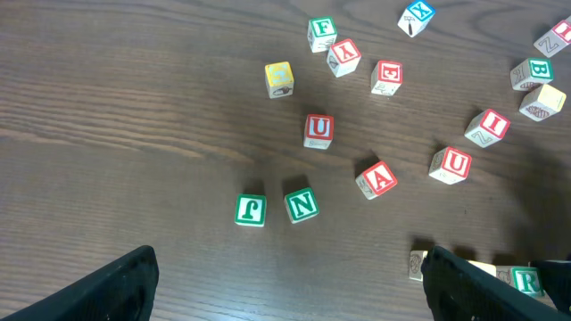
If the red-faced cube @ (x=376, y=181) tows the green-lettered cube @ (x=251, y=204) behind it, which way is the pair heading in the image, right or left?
Right
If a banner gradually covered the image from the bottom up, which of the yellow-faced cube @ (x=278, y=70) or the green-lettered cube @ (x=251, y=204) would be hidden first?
The green-lettered cube
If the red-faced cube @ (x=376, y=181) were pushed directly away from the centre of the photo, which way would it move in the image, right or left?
Right
